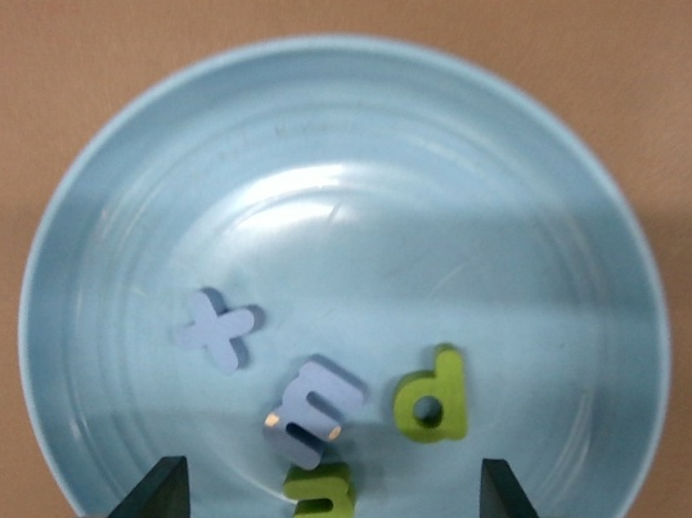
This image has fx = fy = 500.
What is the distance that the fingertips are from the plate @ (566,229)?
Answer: 110 mm
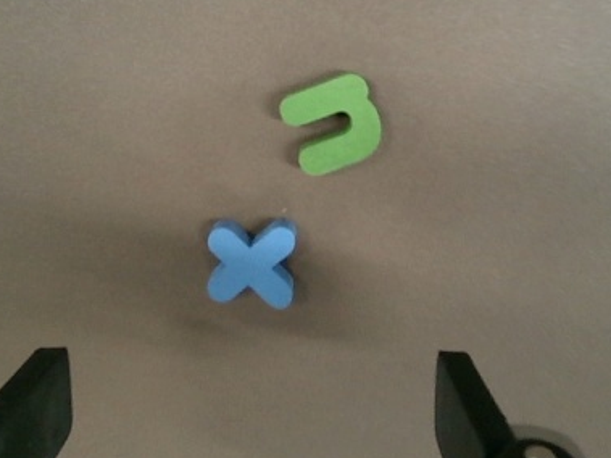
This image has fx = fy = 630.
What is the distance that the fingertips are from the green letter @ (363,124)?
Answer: 75 mm
